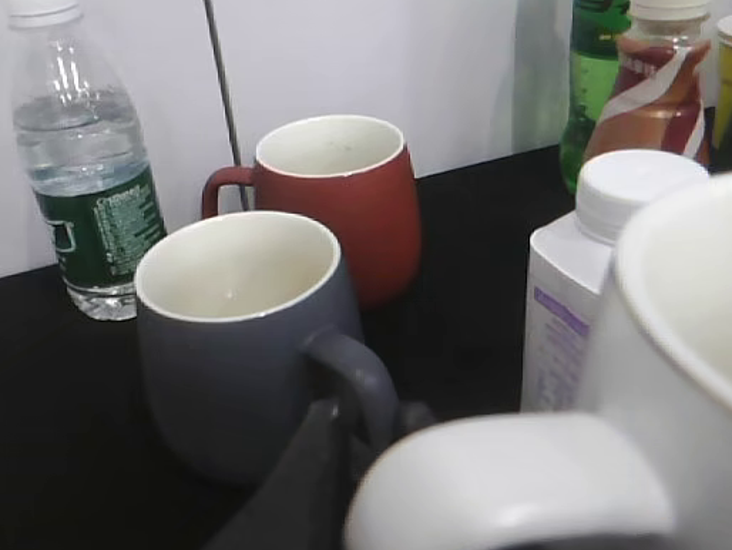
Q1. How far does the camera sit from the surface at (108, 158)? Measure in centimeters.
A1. I'd estimate 34.0 centimeters.

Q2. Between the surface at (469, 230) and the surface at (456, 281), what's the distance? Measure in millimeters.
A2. Best guess: 55 millimeters.

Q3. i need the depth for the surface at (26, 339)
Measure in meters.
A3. Somewhere near 0.362 meters.

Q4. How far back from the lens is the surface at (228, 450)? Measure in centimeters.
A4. 26.0 centimeters from the camera.

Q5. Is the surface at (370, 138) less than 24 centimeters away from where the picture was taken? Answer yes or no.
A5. no

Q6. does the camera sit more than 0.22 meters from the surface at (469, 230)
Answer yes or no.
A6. yes

